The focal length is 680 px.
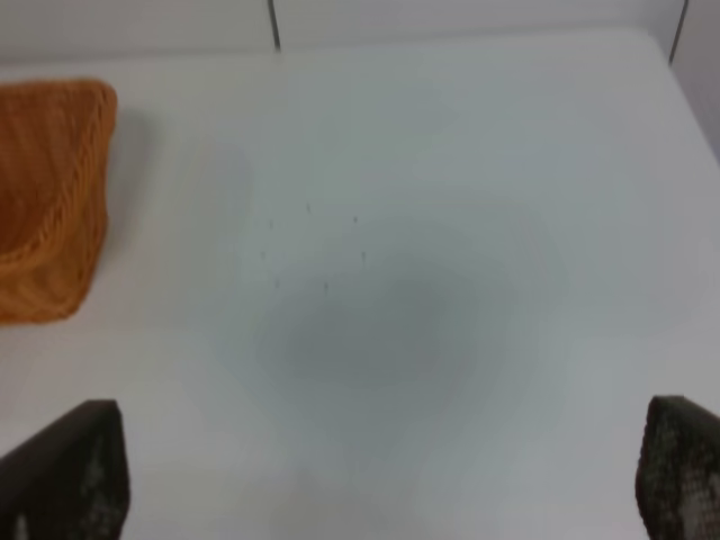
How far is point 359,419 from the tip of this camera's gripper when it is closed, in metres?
0.299

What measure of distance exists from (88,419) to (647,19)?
2.281 feet

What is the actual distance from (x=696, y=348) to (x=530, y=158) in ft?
0.658

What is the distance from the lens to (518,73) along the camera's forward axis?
62.4 cm

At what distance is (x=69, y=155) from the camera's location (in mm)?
530

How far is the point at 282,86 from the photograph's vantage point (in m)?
0.645

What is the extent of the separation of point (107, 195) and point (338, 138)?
199mm

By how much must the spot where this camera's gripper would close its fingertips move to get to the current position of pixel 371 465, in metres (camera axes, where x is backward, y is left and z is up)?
(-0.274, -0.004, -0.080)

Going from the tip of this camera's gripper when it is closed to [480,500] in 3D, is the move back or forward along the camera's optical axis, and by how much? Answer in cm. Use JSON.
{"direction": "forward", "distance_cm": 25.6}

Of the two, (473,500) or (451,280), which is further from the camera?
(451,280)

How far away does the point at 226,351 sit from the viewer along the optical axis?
0.454m

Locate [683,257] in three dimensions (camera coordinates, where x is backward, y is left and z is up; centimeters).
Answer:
(-47.2, -22.5, 1.2)

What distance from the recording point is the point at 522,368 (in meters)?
0.426

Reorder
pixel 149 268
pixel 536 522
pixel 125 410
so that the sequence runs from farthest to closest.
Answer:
pixel 149 268, pixel 125 410, pixel 536 522

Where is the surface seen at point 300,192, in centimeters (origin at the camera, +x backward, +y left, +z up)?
(-54.7, 4.6, 6.6)

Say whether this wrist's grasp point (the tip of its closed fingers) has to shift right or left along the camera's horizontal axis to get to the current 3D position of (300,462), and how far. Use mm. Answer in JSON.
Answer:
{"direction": "left", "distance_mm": 38}

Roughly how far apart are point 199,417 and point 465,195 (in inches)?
10.20

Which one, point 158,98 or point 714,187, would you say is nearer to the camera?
point 714,187

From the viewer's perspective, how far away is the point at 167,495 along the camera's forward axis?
0.394 metres

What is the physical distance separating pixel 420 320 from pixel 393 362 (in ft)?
0.125

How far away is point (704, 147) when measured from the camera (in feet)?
1.772

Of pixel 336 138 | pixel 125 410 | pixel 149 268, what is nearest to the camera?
pixel 125 410

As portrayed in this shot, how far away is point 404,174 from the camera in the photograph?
1.804 feet

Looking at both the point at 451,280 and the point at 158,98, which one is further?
the point at 158,98

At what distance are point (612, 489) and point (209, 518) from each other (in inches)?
8.77

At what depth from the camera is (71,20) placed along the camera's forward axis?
67.9 centimetres

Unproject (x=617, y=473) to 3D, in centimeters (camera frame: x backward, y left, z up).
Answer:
(-37.9, -14.4, -11.0)
